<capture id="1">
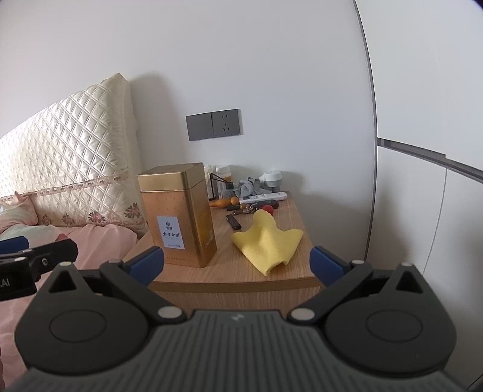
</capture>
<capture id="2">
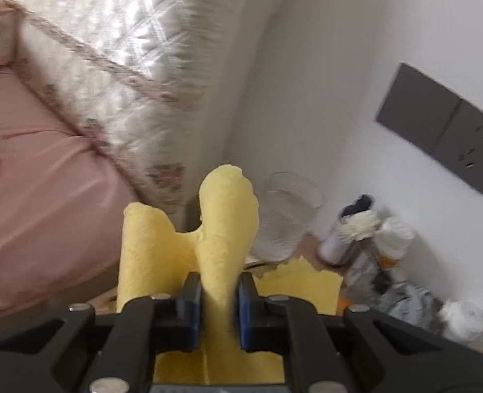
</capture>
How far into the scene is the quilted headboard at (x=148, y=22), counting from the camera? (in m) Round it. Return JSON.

{"estimate_m": 0.43}

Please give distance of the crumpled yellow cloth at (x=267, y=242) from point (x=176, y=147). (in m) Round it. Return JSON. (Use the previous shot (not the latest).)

{"estimate_m": 0.48}

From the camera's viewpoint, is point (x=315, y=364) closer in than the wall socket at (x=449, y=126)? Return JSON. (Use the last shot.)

{"estimate": true}

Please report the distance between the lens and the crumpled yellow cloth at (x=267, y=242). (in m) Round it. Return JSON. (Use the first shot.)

{"estimate_m": 0.39}

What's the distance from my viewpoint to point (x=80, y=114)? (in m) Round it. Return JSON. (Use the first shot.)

{"estimate_m": 0.58}

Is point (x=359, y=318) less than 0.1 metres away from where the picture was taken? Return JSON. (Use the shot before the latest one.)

{"estimate": true}

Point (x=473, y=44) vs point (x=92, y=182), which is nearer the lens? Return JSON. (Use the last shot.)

{"estimate": "point (x=473, y=44)"}

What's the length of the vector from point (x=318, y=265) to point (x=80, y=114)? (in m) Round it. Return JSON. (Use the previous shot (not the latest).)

{"estimate_m": 0.78}

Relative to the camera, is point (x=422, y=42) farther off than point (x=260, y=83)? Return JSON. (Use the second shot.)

{"estimate": false}

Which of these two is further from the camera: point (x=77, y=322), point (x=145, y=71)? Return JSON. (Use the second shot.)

{"estimate": "point (x=145, y=71)"}

